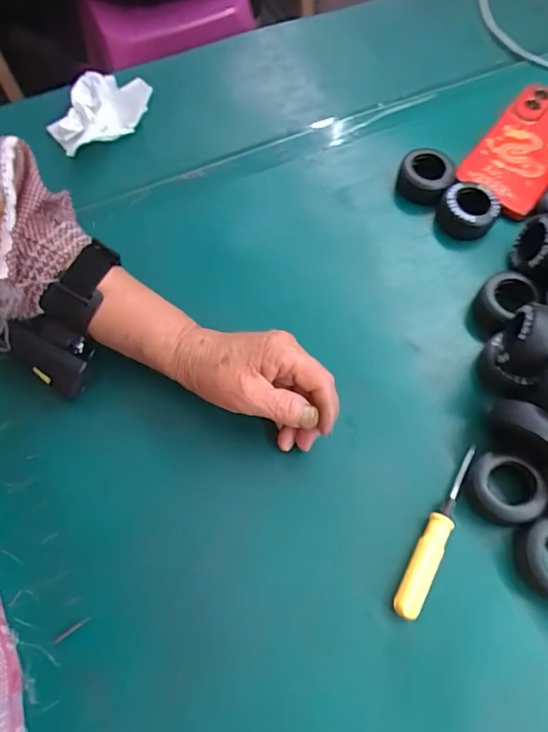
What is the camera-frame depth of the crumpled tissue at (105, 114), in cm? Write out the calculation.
Opposite edges: (46, 130), (151, 87)
Real span parallel to the image plane ≈ 10.7 cm
Span in the image = √((151 - 46)² + (130 - 87)²) = 113 px
Focal length ≈ 500 px
Depth = focal length × real span / span in the image = 500 × 10.7 / 113 = 47.3 cm
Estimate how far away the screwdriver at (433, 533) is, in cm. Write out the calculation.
Opposite edges: (472, 445), (401, 619)
Real span parallel to the image plane ≈ 12.6 cm
Span in the image = √((472 - 401)² + (619 - 445)²) = 188 px
Depth = focal length × real span / span in the image = 500 × 12.6 / 188 = 33.5 cm
